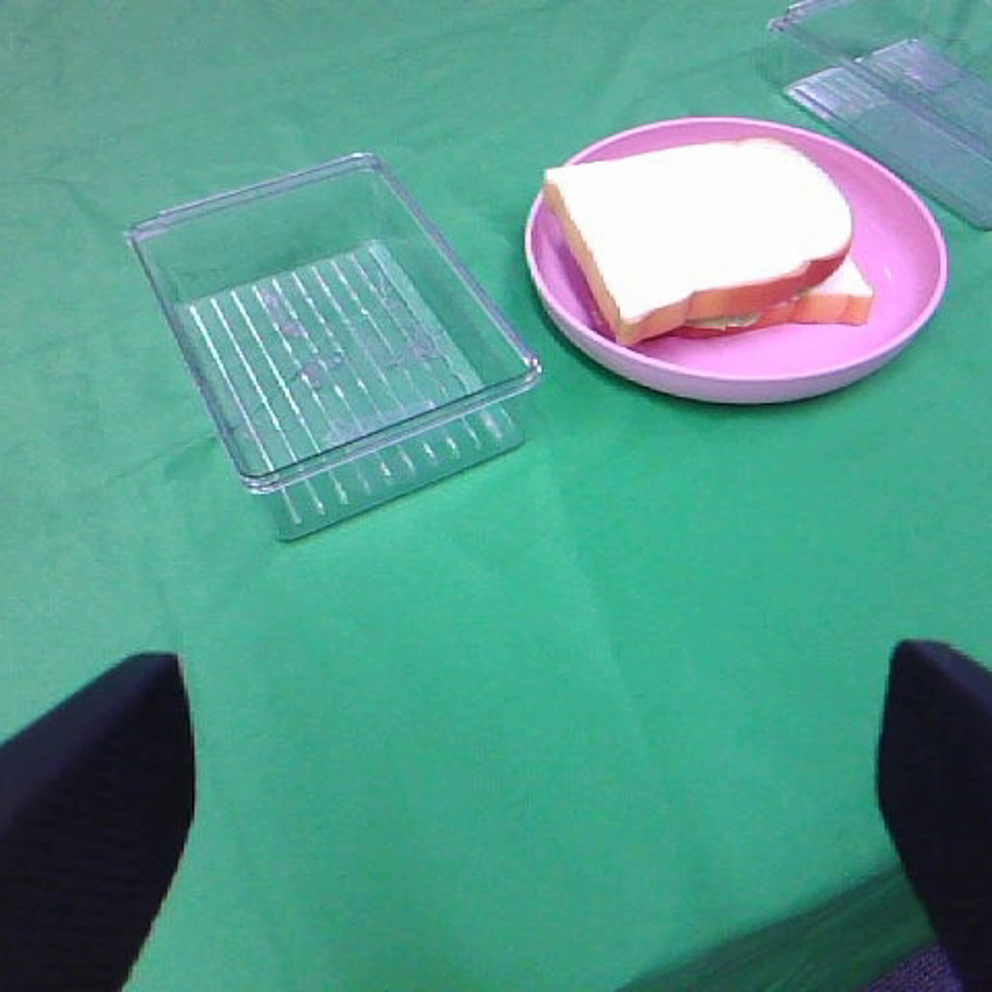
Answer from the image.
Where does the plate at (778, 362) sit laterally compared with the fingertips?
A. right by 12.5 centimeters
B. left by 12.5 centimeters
A. right by 12.5 centimeters

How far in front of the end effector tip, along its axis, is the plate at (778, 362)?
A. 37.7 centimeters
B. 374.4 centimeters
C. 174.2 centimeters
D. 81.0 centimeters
A. 37.7 centimeters

